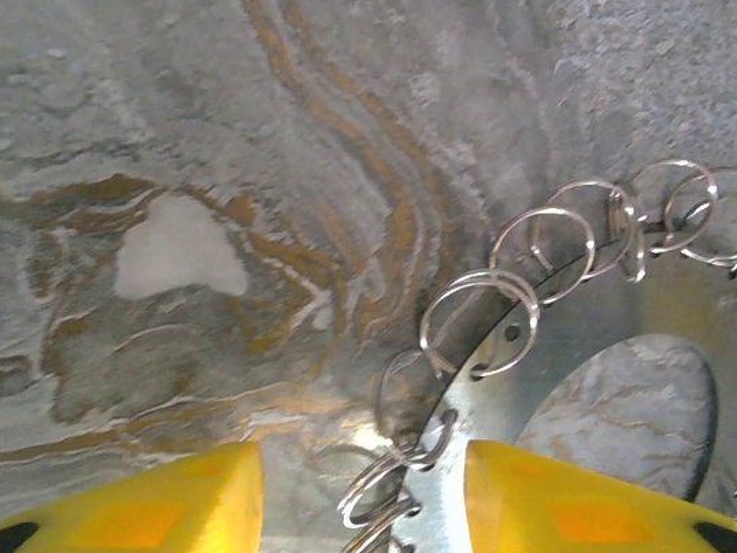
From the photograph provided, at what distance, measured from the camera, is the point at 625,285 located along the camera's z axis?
0.134 meters

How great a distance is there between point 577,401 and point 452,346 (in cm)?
4.6

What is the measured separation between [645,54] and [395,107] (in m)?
0.064

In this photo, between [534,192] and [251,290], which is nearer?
[251,290]

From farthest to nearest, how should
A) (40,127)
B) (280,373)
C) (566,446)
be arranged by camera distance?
1. (566,446)
2. (280,373)
3. (40,127)

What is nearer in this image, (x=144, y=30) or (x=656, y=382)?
(x=144, y=30)

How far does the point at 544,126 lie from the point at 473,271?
0.034m

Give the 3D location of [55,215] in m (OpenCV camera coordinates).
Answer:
(-0.048, -0.009, 0.080)

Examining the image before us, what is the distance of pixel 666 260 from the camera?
0.452 feet

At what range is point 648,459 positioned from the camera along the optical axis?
0.161m

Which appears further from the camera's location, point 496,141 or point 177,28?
point 496,141

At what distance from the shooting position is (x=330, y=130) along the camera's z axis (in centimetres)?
9.5

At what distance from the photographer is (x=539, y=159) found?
0.380 ft

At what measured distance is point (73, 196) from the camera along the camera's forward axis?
0.080 meters

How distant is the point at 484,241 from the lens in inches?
4.53

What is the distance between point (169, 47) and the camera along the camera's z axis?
0.081 m

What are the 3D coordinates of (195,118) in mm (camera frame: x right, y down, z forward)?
(-28, -25, 85)

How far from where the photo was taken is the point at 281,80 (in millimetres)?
89

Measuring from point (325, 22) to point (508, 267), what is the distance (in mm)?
64

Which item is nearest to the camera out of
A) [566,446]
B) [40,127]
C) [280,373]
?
[40,127]

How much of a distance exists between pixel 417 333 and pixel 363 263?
0.067 feet

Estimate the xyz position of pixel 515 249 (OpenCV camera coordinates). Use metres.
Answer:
(0.032, -0.006, 0.119)

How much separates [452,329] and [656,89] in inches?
2.91
